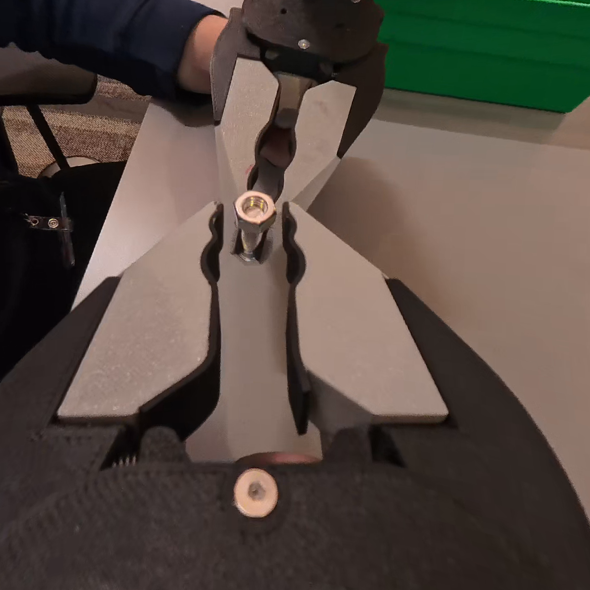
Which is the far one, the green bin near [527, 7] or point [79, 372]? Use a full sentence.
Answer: For the green bin near [527, 7] versus point [79, 372], the deeper object is the green bin near [527, 7].
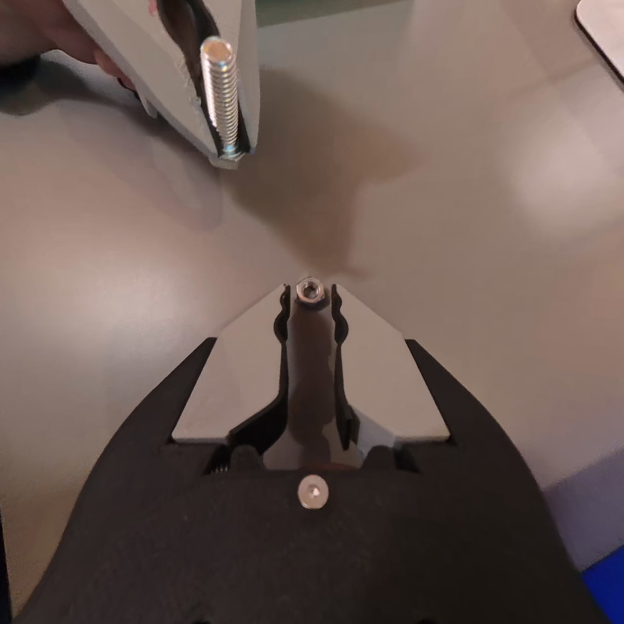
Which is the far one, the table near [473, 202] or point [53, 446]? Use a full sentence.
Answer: For the table near [473, 202] versus point [53, 446], the deeper object is the table near [473, 202].
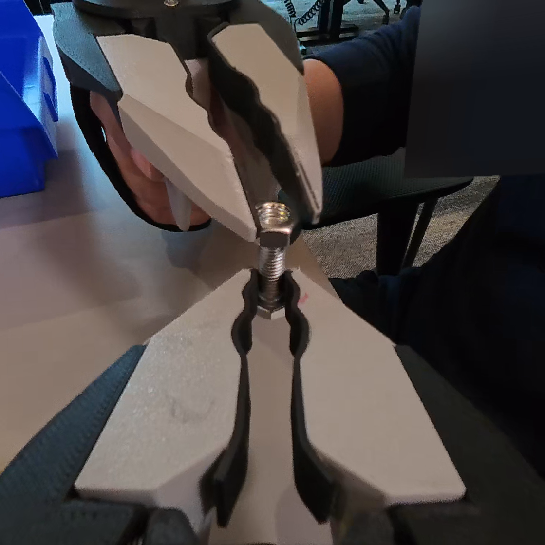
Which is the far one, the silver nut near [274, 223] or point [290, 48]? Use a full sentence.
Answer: For the silver nut near [274, 223] versus point [290, 48], the deeper object is point [290, 48].
